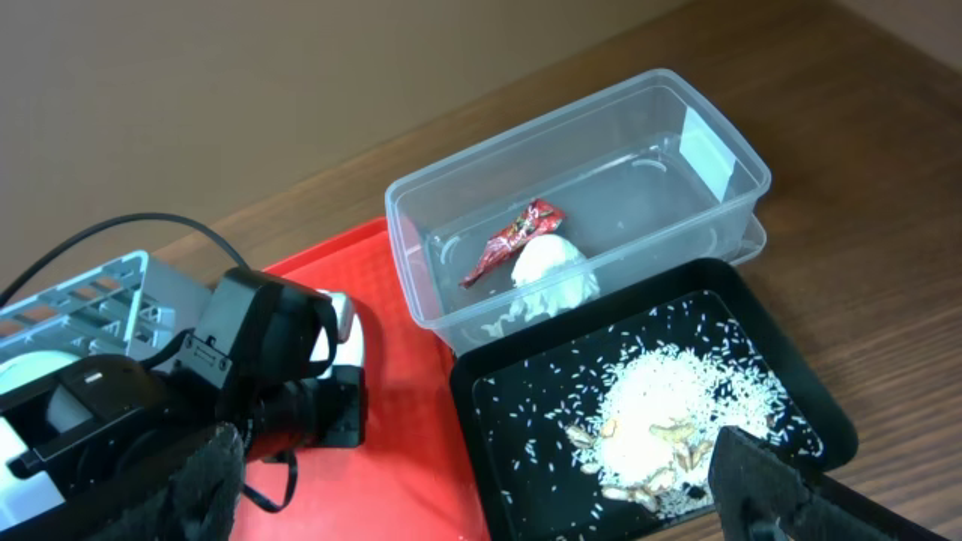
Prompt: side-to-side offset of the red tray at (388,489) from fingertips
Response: 81 millimeters left

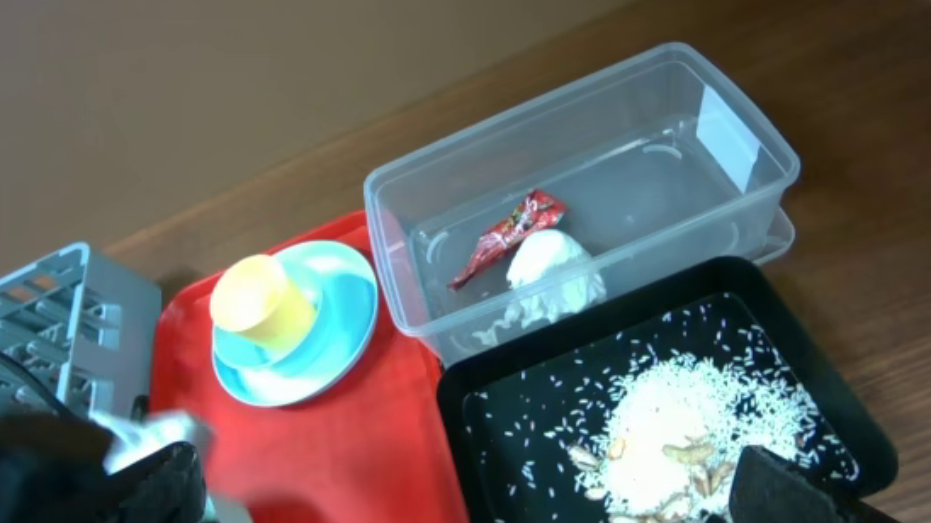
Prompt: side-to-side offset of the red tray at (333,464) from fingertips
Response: 116 millimeters left

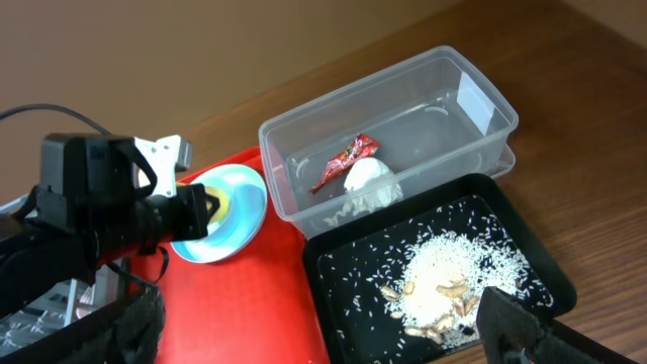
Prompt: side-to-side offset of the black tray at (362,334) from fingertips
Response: 50 millimeters right

